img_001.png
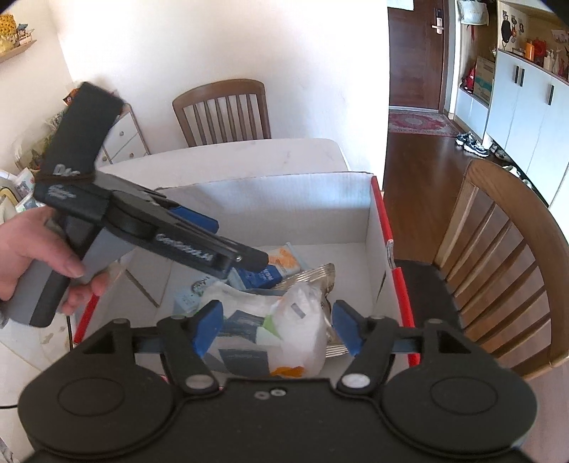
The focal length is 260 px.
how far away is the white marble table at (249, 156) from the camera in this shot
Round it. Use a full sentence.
The white marble table at (249, 156) appears at a camera distance of 53 centimetres.

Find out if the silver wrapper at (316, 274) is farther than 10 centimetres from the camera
yes

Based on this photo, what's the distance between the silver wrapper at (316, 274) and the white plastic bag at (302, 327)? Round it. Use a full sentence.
Measured in 3D, the distance from the silver wrapper at (316, 274) to the white plastic bag at (302, 327) is 9 centimetres.

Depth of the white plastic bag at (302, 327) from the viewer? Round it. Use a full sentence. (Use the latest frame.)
Seen from the camera, the white plastic bag at (302, 327) lies at a depth of 19 centimetres.

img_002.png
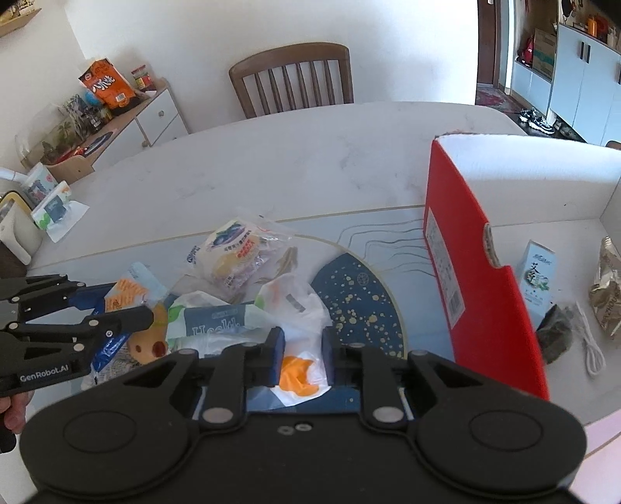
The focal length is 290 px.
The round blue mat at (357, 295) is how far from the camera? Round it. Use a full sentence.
The round blue mat at (357, 295) appears at a camera distance of 25 centimetres.

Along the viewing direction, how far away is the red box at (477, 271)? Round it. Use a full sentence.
The depth of the red box at (477, 271) is 15 centimetres.

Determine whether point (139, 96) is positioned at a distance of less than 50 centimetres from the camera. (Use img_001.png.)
no

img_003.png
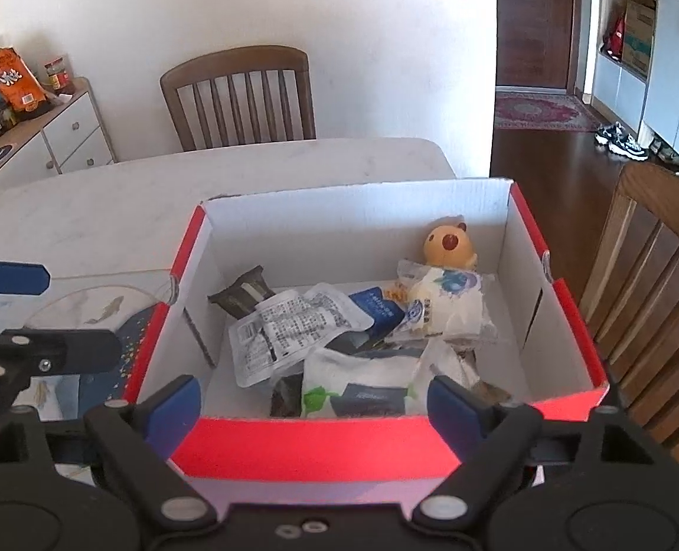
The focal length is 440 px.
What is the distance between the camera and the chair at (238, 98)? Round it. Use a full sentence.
The photo places the chair at (238, 98) at a depth of 123 centimetres.

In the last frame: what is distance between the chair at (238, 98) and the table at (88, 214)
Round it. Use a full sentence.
The distance separating the chair at (238, 98) and the table at (88, 214) is roughly 77 centimetres.

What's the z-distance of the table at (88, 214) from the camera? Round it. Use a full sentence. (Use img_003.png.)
As far as I can tell, the table at (88, 214) is 60 centimetres from the camera.

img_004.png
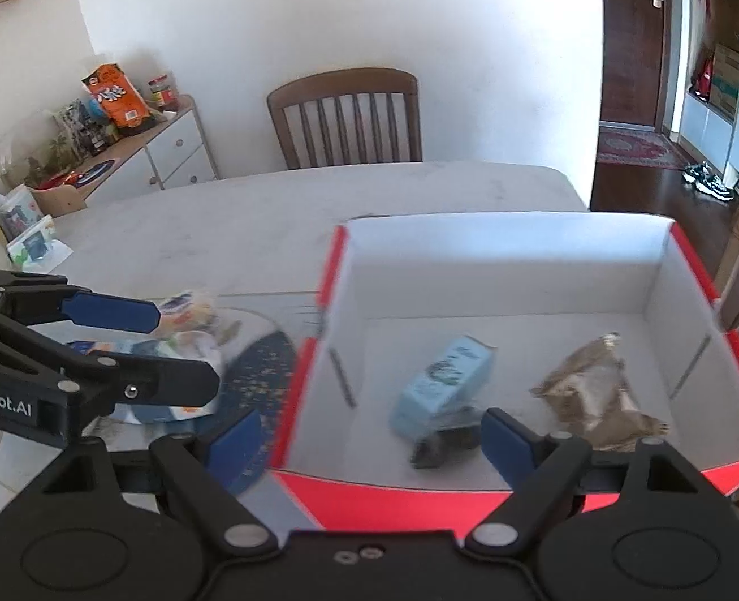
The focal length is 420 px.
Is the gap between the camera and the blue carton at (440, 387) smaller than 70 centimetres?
yes

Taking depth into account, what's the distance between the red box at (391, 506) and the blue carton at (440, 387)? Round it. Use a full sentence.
Going straight from the red box at (391, 506) to the blue carton at (440, 387) covers 12 centimetres.

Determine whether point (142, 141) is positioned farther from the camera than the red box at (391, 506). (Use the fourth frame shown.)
yes

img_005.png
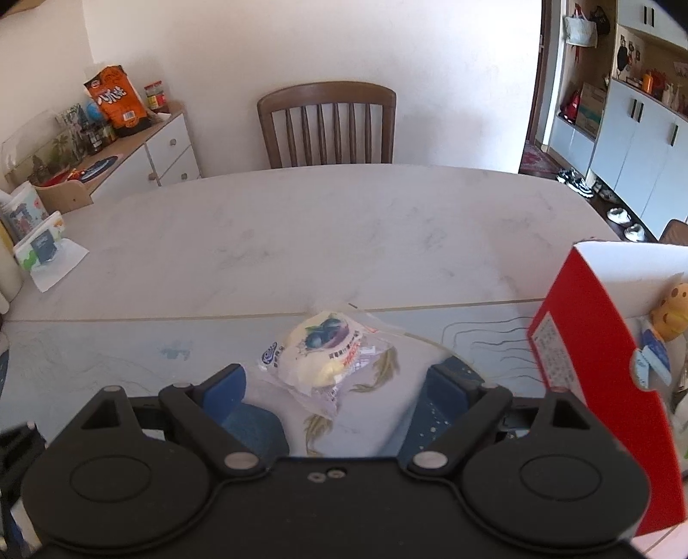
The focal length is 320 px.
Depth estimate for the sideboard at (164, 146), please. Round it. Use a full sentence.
The camera sees the sideboard at (164, 146) at a depth of 82 centimetres.

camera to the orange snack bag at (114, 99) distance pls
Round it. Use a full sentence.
From the viewpoint of this photo, the orange snack bag at (114, 99) is 67 centimetres away.

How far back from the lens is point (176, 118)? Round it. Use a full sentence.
Point (176, 118) lies at roughly 86 centimetres from the camera.

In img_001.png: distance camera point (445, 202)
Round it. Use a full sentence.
The distance from the camera to point (445, 202) is 142 centimetres.

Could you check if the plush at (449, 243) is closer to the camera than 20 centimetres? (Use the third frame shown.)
no

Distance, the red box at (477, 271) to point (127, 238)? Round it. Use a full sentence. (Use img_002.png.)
A straight line from the red box at (477, 271) to point (127, 238) would be 43 centimetres long.

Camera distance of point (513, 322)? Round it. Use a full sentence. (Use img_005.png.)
Looking through the camera, point (513, 322) is about 27 centimetres away.

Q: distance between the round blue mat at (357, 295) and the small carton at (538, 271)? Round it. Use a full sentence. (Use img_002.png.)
The vector from the round blue mat at (357, 295) to the small carton at (538, 271) has a length of 16 centimetres.

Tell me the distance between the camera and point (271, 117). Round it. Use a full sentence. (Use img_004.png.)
The camera is separated from point (271, 117) by 116 centimetres.

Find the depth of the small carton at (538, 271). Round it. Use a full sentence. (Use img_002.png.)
Along the camera's viewing axis, the small carton at (538, 271) is 18 centimetres out.

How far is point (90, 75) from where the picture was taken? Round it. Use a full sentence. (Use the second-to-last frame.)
The depth of point (90, 75) is 92 centimetres.

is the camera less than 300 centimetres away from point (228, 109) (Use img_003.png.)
yes

